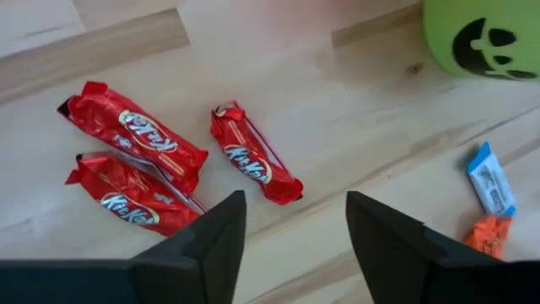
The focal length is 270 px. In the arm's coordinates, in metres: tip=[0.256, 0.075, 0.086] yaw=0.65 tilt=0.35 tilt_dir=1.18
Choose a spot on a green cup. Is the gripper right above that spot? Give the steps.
Green cup: pixel (483, 32)
Going straight down, the gripper lands at: (255, 166)
Error right in the picture ≈ 0.142 m
Error up in the picture ≈ 0.084 m
Picture right, in the arm's axes = (cos(yaw), sin(yaw)) = (cos(0.65), sin(0.65)) = (0.796, 0.605)
Picture up, in the arm's axes = (-sin(yaw), cos(yaw)) = (-0.605, 0.796)
Move = error right × picture right + error up × picture up = 0.142 × (0.796, 0.605) + 0.084 × (-0.605, 0.796) = (0.062, 0.153) m
Target = tip + move = (0.256, 0.075) + (0.062, 0.153) = (0.318, 0.228) m
Distance to move = √(0.062² + 0.153²) = 0.165 m
Lined up (within 0.02 m)? 0.165 ≥ 0.02, so no
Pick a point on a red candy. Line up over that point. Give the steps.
Red candy: pixel (250, 154)
Going straight down, the gripper lands at: (255, 166)
Error right in the picture ≈ -0.003 m
Error up in the picture ≈ 0.007 m
Picture right, in the arm's axes = (cos(yaw), sin(yaw)) = (cos(0.65), sin(0.65)) = (0.796, 0.605)
Picture up, in the arm's axes = (-sin(yaw), cos(yaw)) = (-0.605, 0.796)
Move = error right × picture right + error up × picture up = -0.003 × (0.796, 0.605) + 0.007 × (-0.605, 0.796) = (-0.007, 0.004) m
Target = tip + move = (0.256, 0.075) + (-0.007, 0.004) = (0.249, 0.079) m
Distance to move = √((-0.007)² + 0.004²) = 0.008 m
Already lined up (within 0.02 m)? 0.008 < 0.02, so yes
